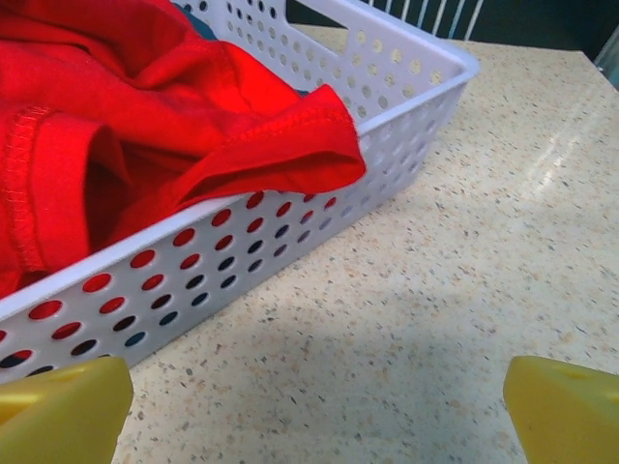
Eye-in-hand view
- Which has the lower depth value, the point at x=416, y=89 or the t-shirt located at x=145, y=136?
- the t-shirt located at x=145, y=136
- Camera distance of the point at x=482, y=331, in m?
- 0.19 m
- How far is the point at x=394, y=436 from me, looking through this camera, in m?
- 0.15 m
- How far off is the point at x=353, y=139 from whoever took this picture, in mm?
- 129 mm
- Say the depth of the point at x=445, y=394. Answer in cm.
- 17 cm
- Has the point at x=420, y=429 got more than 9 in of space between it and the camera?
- no
